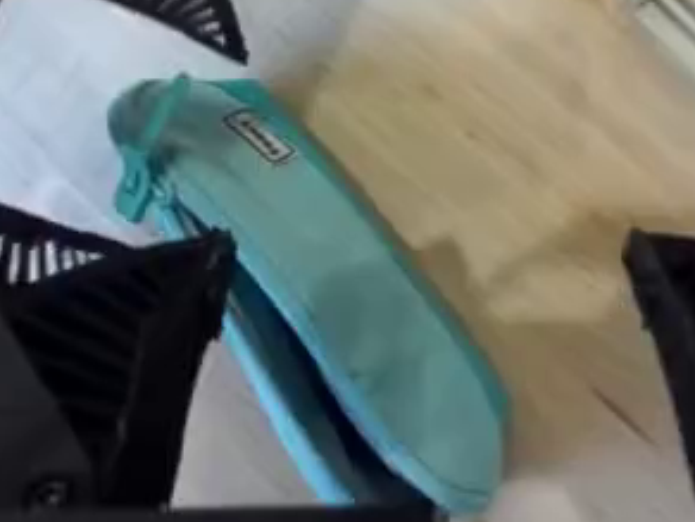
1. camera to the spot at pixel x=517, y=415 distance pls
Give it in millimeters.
Estimated at 405 mm.
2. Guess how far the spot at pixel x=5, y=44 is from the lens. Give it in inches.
That's 18.9 in.
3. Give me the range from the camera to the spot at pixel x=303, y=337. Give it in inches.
Around 13.1 in.
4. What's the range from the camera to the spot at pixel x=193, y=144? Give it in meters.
The spot at pixel x=193, y=144 sits about 0.355 m away.
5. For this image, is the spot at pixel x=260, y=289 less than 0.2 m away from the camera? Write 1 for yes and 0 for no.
0
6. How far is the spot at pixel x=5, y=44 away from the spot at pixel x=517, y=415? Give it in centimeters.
Looks like 33.2 cm.
